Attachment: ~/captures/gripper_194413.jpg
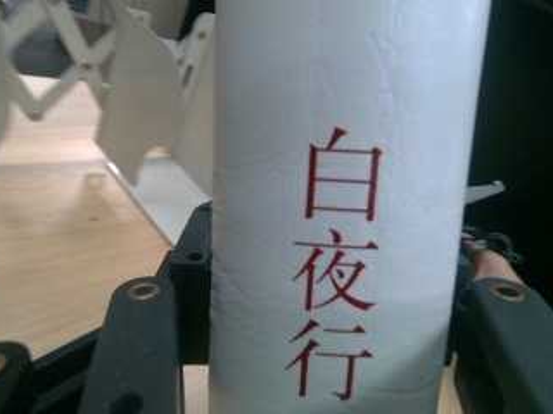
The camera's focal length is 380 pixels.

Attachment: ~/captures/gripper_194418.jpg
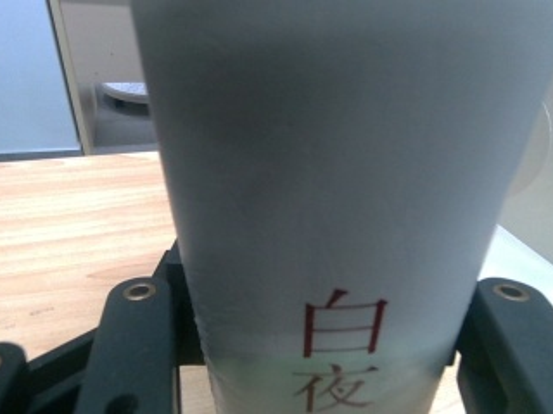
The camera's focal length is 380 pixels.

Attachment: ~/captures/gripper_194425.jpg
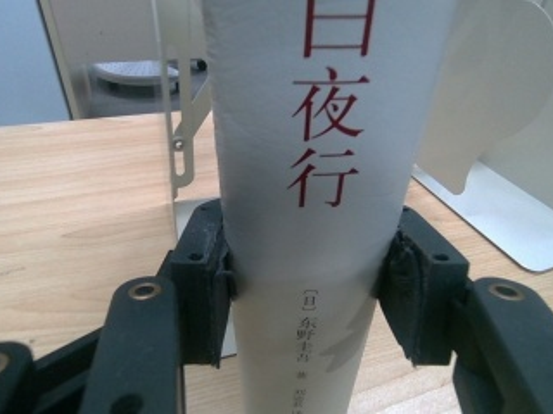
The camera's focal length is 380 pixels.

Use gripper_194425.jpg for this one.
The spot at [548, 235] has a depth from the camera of 0.30 m.
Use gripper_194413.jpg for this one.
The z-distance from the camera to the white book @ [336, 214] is 0.06 m.
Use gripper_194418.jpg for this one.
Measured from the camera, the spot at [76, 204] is 0.33 m away.
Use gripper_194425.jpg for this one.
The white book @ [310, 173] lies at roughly 0.06 m from the camera.
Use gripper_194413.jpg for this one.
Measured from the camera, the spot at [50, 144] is 0.37 m away.
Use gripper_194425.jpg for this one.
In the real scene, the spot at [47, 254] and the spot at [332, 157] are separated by 0.24 m, point to point.
